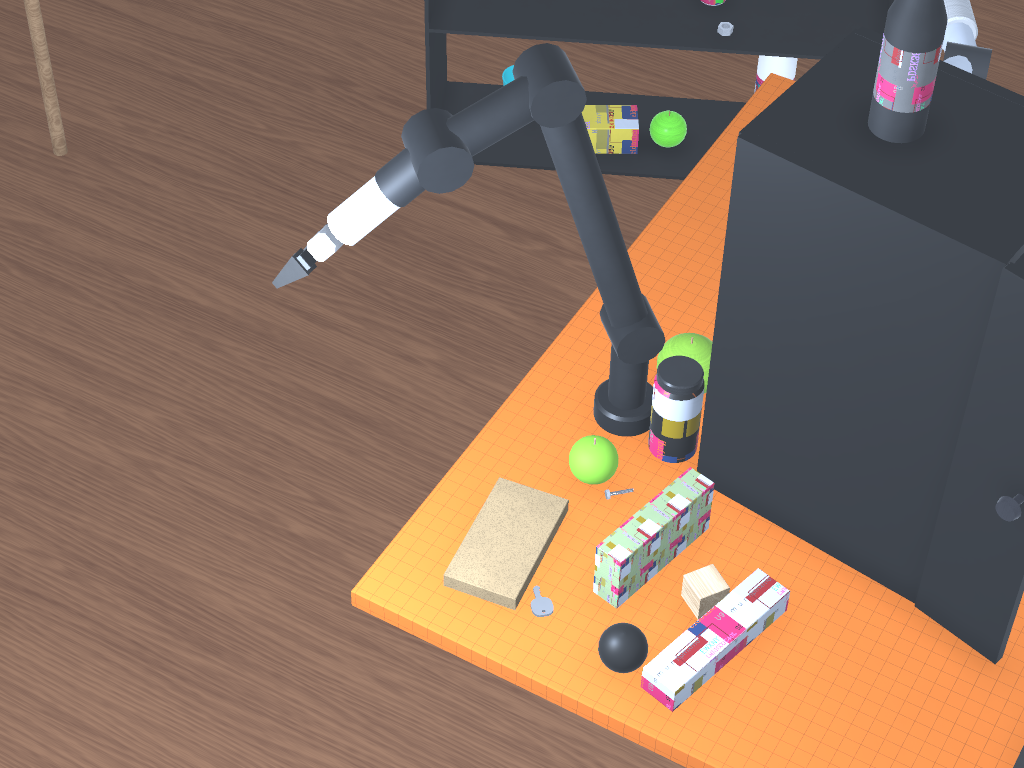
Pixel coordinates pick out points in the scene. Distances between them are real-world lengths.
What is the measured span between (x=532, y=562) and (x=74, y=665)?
1075 millimetres

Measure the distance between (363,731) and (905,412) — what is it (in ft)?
3.952

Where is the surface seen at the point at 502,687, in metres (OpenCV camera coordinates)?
(-0.015, 0.474, 3.070)

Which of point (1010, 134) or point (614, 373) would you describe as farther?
point (614, 373)

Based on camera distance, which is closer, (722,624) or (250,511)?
(722,624)

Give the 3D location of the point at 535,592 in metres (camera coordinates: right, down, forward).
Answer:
(0.028, 0.245, 2.309)

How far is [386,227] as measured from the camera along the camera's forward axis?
12.530 ft

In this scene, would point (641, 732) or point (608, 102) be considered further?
point (608, 102)

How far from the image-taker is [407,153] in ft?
6.809

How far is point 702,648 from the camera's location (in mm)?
2214

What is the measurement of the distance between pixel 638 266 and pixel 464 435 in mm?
814

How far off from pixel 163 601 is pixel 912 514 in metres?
1.411

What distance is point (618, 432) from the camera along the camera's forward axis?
2.480m

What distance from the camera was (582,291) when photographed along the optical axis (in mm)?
3700

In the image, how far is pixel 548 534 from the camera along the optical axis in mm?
2347

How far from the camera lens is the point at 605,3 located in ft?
12.444

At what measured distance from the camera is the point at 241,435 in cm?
343.3
